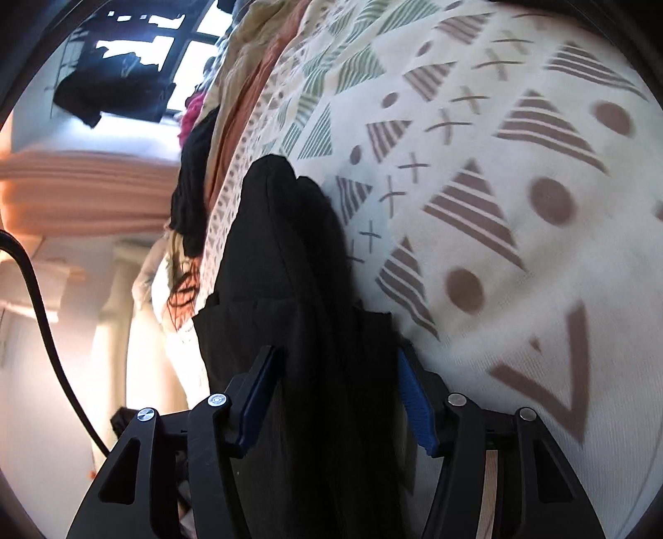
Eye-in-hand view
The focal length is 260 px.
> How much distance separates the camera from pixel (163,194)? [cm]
Roughly 128.1 centimeters.
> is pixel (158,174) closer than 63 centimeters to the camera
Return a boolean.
false
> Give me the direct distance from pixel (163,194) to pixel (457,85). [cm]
It's about 172.5 centimeters.
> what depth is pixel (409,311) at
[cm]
10.5 centimeters from the camera.
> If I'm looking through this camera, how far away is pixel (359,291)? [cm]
13.6 centimeters from the camera.
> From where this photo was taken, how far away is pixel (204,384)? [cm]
Looks like 65.7 centimeters.
